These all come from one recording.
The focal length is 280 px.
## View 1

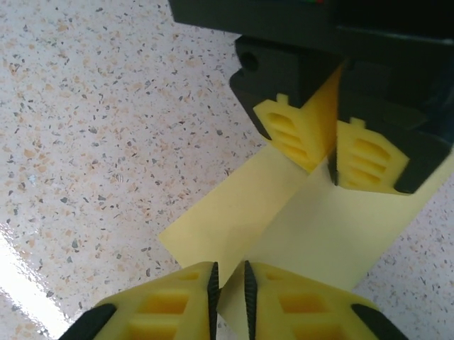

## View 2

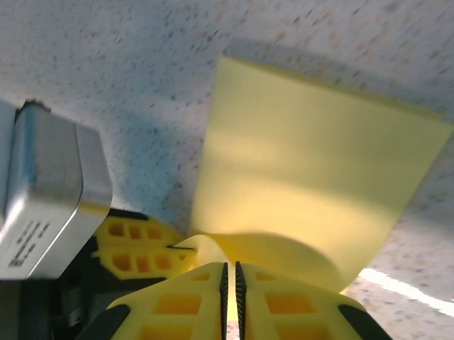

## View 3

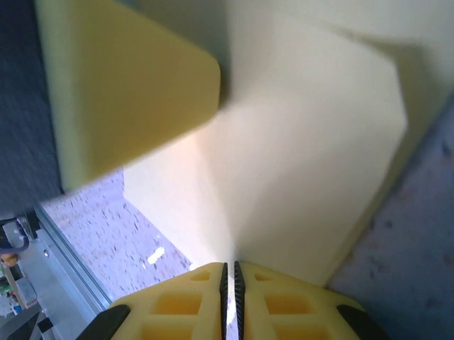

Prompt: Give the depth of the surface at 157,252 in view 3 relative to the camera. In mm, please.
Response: 134 mm.

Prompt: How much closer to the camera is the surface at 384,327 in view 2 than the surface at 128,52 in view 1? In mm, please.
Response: 45 mm.

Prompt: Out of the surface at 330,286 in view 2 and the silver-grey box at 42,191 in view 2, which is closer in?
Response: The silver-grey box at 42,191 in view 2.

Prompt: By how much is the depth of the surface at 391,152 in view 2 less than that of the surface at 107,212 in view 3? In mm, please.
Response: 55 mm.

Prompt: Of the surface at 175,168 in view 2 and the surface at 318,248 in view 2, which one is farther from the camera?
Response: The surface at 175,168 in view 2.

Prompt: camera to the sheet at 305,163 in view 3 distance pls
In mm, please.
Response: 64 mm.

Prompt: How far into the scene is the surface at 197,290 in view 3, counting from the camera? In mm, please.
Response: 70 mm.

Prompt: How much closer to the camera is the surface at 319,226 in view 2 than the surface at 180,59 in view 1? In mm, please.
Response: 44 mm.

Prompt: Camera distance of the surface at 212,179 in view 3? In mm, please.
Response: 88 mm.

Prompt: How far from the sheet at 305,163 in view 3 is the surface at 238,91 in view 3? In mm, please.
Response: 25 mm.

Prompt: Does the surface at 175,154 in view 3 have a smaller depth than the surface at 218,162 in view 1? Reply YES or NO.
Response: YES.

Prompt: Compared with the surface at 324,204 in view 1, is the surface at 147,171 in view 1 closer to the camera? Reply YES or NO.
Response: NO.

